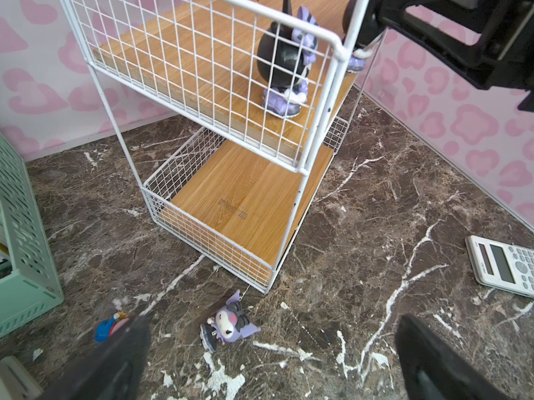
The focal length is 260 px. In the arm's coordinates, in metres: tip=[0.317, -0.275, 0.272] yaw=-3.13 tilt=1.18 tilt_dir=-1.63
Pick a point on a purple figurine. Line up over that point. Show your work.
Purple figurine: pixel (226, 327)
Spot straight below the gripper: (232, 387)
Offset right in the image ≈ -0.013 m
Offset up in the image ≈ 0.050 m
Image right, in the arm's axes = (cos(yaw), sin(yaw)) = (cos(-3.13), sin(-3.13)) = (-1.000, -0.012)
Image up, in the arm's axes = (-sin(yaw), cos(yaw)) = (0.012, -1.000)
Move = offset right × image right + offset up × image up = -0.013 × (-1.000, -0.012) + 0.050 × (0.012, -1.000) = (0.014, -0.050) m
Goal = tip + move = (0.317, -0.275) + (0.014, -0.050) = (0.331, -0.325) m
Distance to move = √(0.014² + (-0.050)²) = 0.052 m
Lined up already (within 0.02 m)? 0.052 ≥ 0.02, so no
